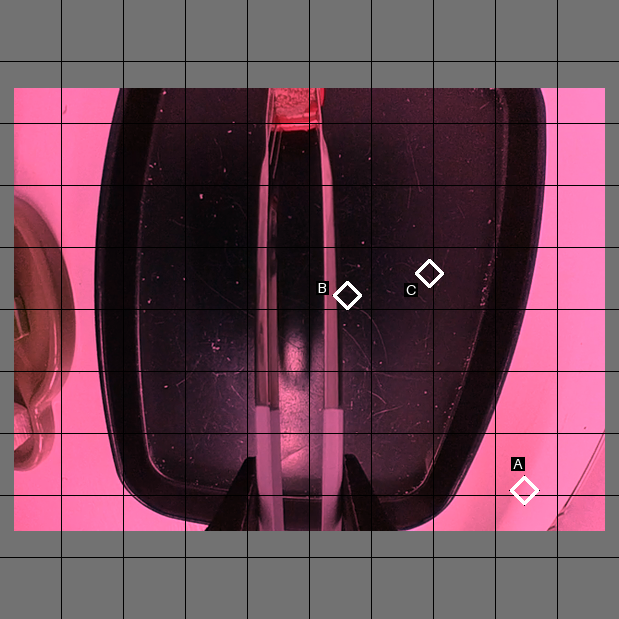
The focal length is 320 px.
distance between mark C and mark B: 5.1 cm.
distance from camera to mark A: 22.8 cm.
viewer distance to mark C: 17.4 cm.
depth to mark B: 17.5 cm.
